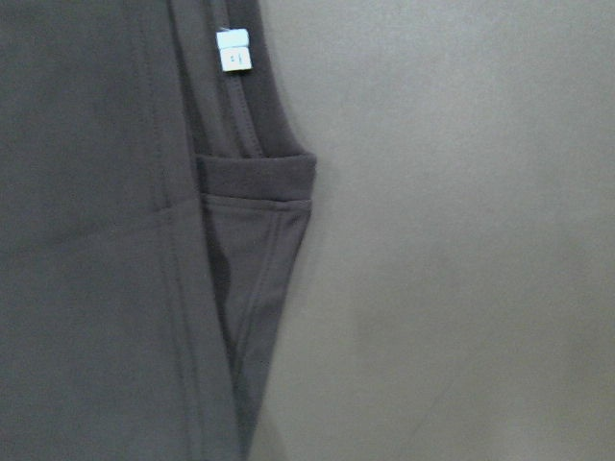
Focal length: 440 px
Input: Not the pixel distance, the real one: how far is pixel 181,430 from pixel 455,306?
(A) 6 centimetres (B) 2 centimetres (C) 12 centimetres (D) 3 centimetres
Output: C
Input: Guess how far pixel 114,401 is from the lens.
(A) 10 centimetres (B) 5 centimetres (C) 19 centimetres (D) 3 centimetres
Output: C
Input: Given 10 centimetres, is pixel 433,35 nearer the camera than that?
(A) Yes (B) No
Output: B
Input: Less than 40 centimetres between the lens and pixel 181,430?
(A) No (B) Yes
Output: B
Input: What's the distance between pixel 318,238 and pixel 12,131?
(A) 8 centimetres (B) 15 centimetres
Output: B
Input: Quick check: how far is pixel 268,200 from pixel 433,35?
(A) 35 centimetres (B) 10 centimetres (C) 66 centimetres (D) 18 centimetres
Output: B
Input: Give me the range from the camera to pixel 455,306.
(A) 9 centimetres (B) 35 centimetres (C) 18 centimetres
Output: C
